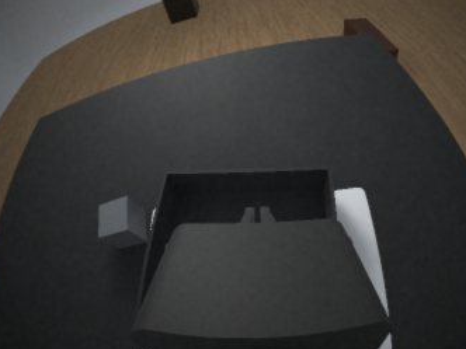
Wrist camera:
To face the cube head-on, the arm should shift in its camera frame down.
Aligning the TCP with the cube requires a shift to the left.
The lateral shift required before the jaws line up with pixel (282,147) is 43mm right.
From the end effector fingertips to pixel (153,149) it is 320mm.
